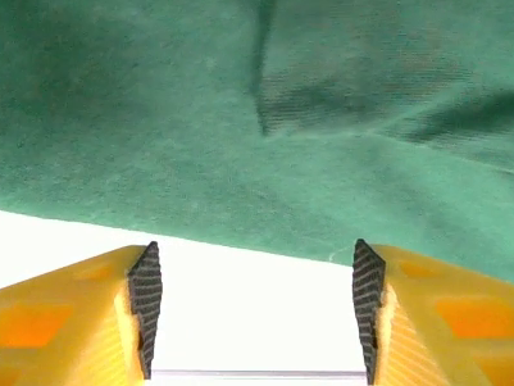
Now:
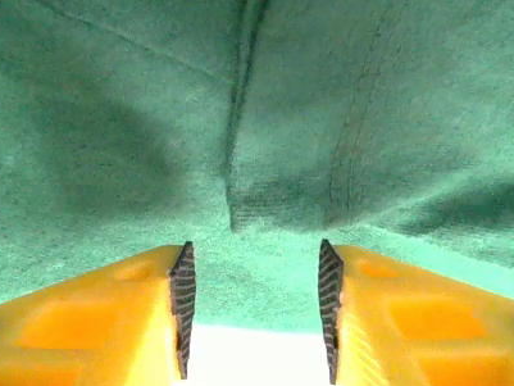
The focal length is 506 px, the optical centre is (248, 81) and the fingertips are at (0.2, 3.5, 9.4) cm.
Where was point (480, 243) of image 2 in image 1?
[477, 145]
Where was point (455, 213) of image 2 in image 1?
[454, 120]
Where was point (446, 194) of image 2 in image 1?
[447, 104]
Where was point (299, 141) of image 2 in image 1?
[318, 52]
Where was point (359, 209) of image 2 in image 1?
[371, 116]
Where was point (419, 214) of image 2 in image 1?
[423, 124]
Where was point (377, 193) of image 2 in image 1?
[386, 101]
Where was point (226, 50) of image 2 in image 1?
out of view
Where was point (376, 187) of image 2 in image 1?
[384, 96]
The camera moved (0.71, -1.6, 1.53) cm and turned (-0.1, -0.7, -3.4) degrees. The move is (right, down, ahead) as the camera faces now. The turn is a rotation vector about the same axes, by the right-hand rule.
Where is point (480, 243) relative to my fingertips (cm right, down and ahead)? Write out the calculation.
In image 1: (477, 145)
Lens distortion: small
Without the rotation = (477, 145) rotated by (0.1, 0.7, 3.4) degrees = (480, 158)
Disparity in y = 158 - 243 = -85 px
Pixels from centre = 158 - 81 = 77 px
Depth = (focal length · move down - pixels from centre · move ahead) / disparity = (506 · (-1.6) - 77 · 1.53) / (-85) = (-809.6 - 117.81) / (-85) = -927.41 / (-85) = 10.9 cm
Right of the camera = (x - centre x) · depth / focal length = (480 - 248) · 10.9 / 506 = 5.0 cm
Down from the camera = (y - centre y) · depth / focal length = (243 - 81) · 10.9 / 506 = 3.5 cm
From the fingertips = (right, down, depth) - fingertips = (5.0, 3.5, 10.9) - (0.2, 3.5, 9.4) = (4.8, 0.0, 1.5) cm
Between the fingers? maybe
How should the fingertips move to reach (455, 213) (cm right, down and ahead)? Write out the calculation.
In image 1: (454, 120)
Lens distortion: small
Without the rotation = (454, 120) rotated by (0.1, 0.7, 3.4) degrees = (459, 132)
Disparity in y = 132 - 213 = -81 px
Pixels from centre = 132 - 81 = 51 px
Depth = (focal length · move down - pixels from centre · move ahead) / disparity = (506 · (-1.6) - 51 · 1.53) / (-81) = (-809.6 - 78.03) / (-81) = -887.63 / (-81) = 11.0 cm
Right of the camera = (x - centre x) · depth / focal length = (455 - 248) · 11.0 / 506 = 4.5 cm
Down from the camera = (y - centre y) · depth / focal length = (213 - 81) · 11.0 / 506 = 2.9 cm
From the fingertips = (right, down, depth) - fingertips = (4.5, 2.9, 11.0) - (0.2, 3.5, 9.4) = (4.3, -0.6, 1.6) cm
Between the fingers? no
